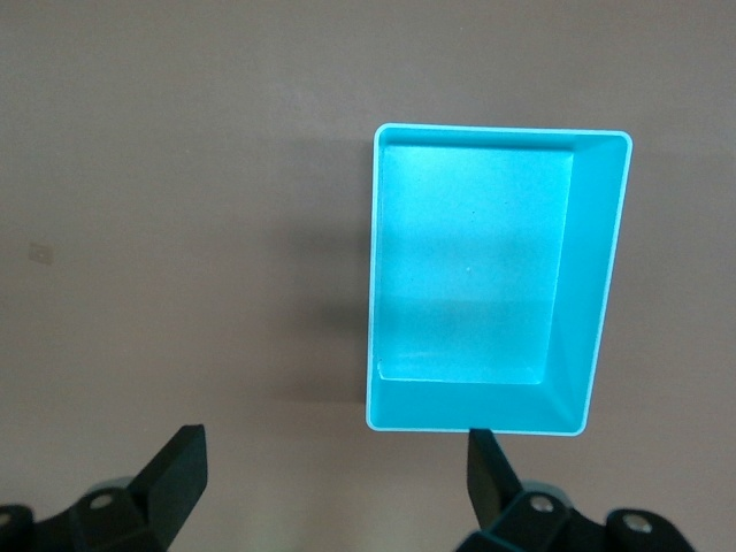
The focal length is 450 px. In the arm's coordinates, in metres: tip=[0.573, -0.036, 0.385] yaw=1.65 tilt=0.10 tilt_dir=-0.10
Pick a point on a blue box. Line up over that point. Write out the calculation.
Blue box: pixel (497, 221)
Where the gripper would land: (364, 259)
Gap right in the image ≈ 0.158 m
Gap up in the image ≈ 0.045 m
Image right, in the arm's axes = (cos(yaw), sin(yaw)) = (cos(1.65), sin(1.65)) = (-0.079, 0.997)
Image up, in the arm's axes = (-sin(yaw), cos(yaw)) = (-0.997, -0.079)
Move = gap right × image right + gap up × image up = 0.158 × (-0.079, 0.997) + 0.045 × (-0.997, -0.079) = (-0.057, 0.154) m
Target = tip + move = (0.573, -0.036) + (-0.057, 0.154) = (0.516, 0.118) m
Length of the move = √((-0.057)² + 0.154²) = 0.164 m
Lined up before moving (within 0.02 m)? 0.164 ≥ 0.02, so no
